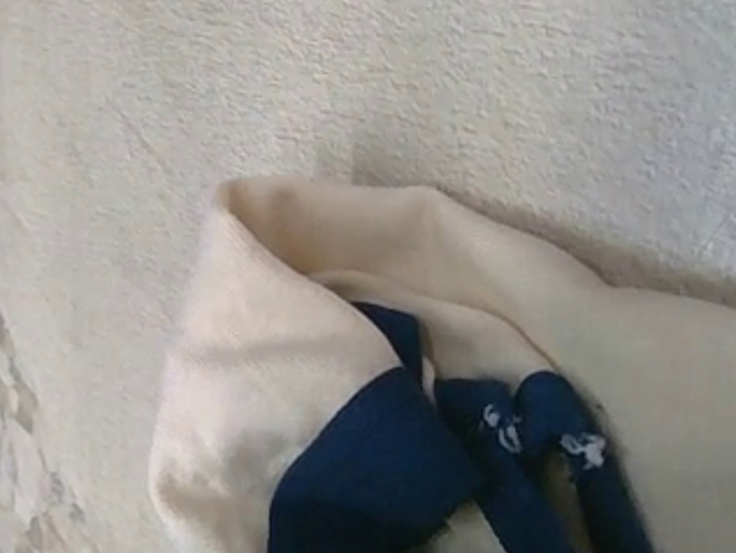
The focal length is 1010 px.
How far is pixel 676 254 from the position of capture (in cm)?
10.5

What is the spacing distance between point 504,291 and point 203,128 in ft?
0.202

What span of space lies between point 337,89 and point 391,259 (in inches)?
0.98

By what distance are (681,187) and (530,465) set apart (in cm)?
3.3

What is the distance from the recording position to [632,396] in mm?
104

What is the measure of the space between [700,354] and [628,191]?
0.019 m

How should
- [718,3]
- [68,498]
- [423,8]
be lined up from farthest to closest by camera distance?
1. [68,498]
2. [423,8]
3. [718,3]

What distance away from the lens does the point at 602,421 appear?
0.350ft

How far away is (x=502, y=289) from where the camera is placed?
0.374 feet

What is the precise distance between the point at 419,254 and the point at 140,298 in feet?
0.228

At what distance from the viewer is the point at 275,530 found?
0.367 ft

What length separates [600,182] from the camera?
109 mm

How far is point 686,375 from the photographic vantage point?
0.101 m

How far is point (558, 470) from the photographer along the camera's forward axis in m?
0.110

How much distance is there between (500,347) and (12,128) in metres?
0.123

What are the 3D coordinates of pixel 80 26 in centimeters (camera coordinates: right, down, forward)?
(-5.0, -4.3, 17.2)

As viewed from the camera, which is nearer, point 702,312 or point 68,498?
point 702,312

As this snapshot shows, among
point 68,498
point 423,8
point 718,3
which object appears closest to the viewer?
point 718,3

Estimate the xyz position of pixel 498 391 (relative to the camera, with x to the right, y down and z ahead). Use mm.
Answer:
(14, 13, 111)

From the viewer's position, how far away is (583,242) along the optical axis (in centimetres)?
11.2

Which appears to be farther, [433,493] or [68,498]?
[68,498]

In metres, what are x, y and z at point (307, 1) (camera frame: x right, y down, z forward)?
(-0.008, -0.036, 0.134)

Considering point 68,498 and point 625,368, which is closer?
point 625,368
